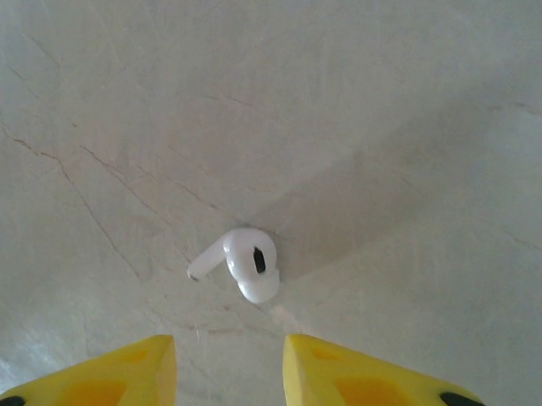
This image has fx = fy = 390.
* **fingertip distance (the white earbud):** 0.033m
